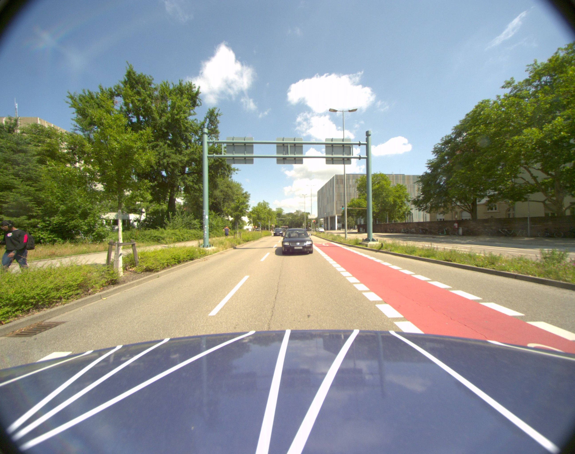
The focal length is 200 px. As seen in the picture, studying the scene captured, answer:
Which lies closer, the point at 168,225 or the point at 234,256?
the point at 234,256

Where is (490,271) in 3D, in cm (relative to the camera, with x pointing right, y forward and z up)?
(610, 610, -129)

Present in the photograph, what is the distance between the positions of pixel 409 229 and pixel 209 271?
4146 centimetres

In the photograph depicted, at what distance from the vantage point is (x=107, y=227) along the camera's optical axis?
50.8 feet

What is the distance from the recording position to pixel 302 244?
10.9 meters

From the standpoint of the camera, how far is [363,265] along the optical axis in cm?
812

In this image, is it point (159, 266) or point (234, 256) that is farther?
point (234, 256)

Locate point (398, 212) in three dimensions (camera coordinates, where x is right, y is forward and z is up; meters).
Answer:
(28.03, 51.75, 4.17)

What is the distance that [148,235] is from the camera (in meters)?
17.4

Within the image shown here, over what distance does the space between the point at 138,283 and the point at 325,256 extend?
799 centimetres

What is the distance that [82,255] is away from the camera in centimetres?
1083

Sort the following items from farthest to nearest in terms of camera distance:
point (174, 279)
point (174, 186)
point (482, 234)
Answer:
point (482, 234) > point (174, 186) > point (174, 279)

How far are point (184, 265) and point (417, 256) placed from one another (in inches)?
406

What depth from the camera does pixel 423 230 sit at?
3481 cm

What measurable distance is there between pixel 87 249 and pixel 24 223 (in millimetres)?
3457

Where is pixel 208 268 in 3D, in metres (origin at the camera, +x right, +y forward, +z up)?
(-3.47, 8.78, -1.69)

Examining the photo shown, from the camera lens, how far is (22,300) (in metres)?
3.59

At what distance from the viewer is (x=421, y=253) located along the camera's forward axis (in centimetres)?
974

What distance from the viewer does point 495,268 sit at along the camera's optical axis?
6.04m

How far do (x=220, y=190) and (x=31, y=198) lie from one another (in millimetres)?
24018

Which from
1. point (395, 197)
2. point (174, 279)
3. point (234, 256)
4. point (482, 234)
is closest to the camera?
point (174, 279)

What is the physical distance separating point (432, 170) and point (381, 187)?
18960 mm

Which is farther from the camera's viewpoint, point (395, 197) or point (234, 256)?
point (395, 197)
